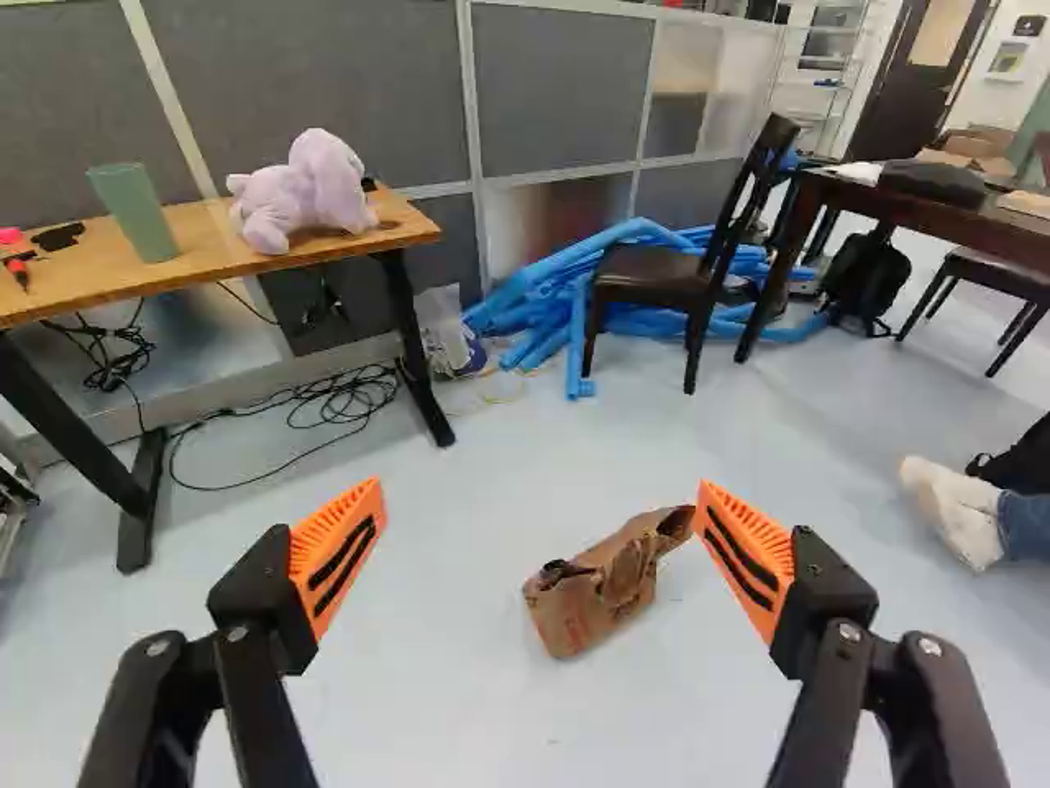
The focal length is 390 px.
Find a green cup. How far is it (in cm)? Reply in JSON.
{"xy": [122, 184], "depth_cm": 68.8}
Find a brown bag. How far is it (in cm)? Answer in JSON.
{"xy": [581, 598], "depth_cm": 77.8}
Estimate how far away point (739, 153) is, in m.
2.076
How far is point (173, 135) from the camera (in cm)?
106.5
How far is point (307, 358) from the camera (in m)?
1.550
